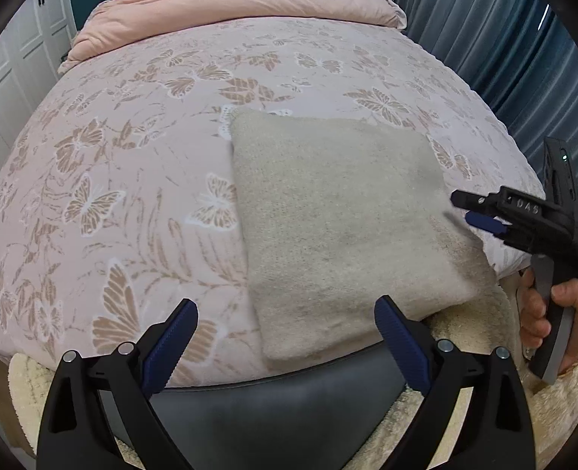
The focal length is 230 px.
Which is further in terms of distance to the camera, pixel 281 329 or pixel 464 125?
pixel 464 125

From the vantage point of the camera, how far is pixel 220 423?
17.2 centimetres

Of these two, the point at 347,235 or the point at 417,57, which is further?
the point at 417,57

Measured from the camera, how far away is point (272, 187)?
7.83 inches

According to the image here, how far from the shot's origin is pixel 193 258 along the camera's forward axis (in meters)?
0.217

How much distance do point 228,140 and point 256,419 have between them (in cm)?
34.2

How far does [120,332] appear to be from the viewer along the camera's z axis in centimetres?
17.6

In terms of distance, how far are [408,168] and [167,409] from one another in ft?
1.205

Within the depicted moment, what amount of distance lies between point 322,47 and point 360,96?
298 millimetres

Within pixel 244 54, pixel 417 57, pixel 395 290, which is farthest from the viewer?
pixel 417 57

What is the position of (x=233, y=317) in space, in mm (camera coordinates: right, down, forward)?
(-51, 76, 202)

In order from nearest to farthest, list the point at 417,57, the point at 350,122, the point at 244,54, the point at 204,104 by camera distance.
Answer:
the point at 350,122
the point at 204,104
the point at 244,54
the point at 417,57

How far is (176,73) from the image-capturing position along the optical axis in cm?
37.4

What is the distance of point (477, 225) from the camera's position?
21.1 cm

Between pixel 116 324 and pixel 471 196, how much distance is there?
0.373 m

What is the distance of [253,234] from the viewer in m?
0.194

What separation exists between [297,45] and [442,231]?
62.1 cm

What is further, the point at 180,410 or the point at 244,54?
the point at 244,54

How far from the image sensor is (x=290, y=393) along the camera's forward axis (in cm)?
19.9

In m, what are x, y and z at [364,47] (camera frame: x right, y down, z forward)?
(0.266, -0.652, 0.582)

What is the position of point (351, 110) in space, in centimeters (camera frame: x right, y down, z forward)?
(11.2, -22.1, 36.1)

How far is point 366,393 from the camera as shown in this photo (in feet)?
0.676
